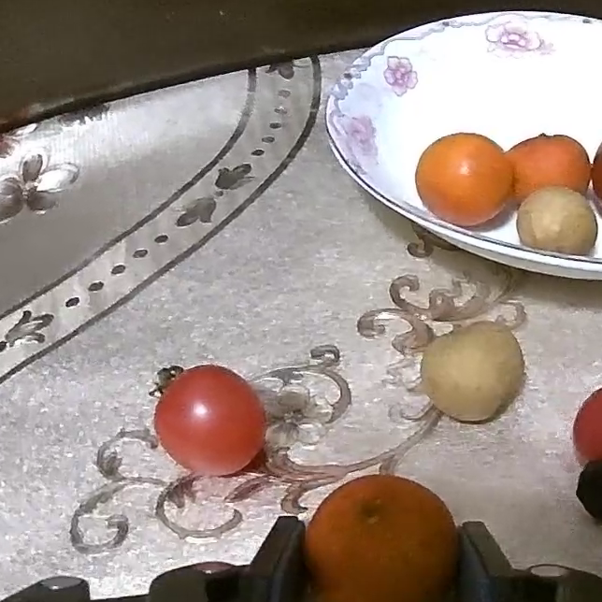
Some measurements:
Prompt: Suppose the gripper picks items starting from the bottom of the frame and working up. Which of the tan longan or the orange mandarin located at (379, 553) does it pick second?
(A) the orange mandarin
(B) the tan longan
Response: B

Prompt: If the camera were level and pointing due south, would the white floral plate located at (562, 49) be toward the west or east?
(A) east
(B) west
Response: B

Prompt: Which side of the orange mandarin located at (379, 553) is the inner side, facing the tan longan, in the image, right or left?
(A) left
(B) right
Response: B

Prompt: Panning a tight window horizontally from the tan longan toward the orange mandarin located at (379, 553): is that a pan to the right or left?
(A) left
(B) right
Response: A

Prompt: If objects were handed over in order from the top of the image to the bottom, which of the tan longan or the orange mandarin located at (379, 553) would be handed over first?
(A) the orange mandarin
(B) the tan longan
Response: B

